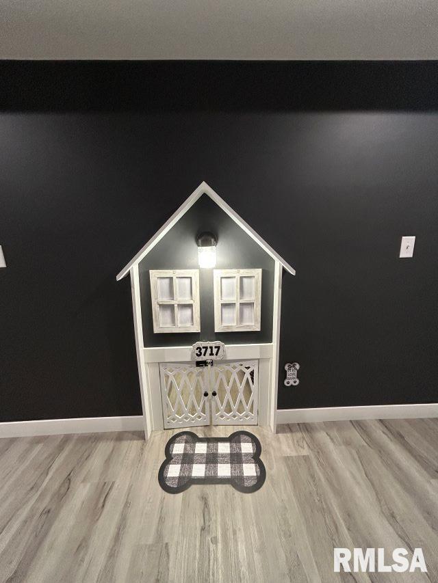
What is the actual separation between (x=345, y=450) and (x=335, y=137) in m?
1.94

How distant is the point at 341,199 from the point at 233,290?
0.87m

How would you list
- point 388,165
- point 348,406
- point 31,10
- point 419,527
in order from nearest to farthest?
point 31,10
point 419,527
point 388,165
point 348,406

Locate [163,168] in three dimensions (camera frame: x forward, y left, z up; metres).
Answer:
(1.62, 0.32, 0.71)

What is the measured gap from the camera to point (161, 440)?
1.89m

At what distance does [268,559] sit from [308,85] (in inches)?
93.5

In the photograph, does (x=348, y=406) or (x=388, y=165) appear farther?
(x=348, y=406)

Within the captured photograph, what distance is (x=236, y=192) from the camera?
1670 mm

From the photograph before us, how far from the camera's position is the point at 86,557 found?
4.18 ft

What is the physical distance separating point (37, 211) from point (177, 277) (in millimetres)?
910

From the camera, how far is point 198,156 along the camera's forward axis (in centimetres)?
161

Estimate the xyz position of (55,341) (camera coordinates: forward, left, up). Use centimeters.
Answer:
(186, 108, -33)

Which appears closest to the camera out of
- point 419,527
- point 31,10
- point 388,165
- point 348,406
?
point 31,10

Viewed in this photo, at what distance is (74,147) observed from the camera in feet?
5.20

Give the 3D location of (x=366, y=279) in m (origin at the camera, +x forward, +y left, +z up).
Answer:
(1.85, -0.97, 0.08)

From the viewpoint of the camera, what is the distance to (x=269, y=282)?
1779 mm

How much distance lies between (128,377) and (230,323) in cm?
81

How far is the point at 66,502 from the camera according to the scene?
1.53m

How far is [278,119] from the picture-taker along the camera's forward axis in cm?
158

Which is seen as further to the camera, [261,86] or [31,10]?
[261,86]

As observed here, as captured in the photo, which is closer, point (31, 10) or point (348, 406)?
point (31, 10)

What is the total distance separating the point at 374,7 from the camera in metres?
1.15

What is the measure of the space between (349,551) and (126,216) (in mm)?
2047
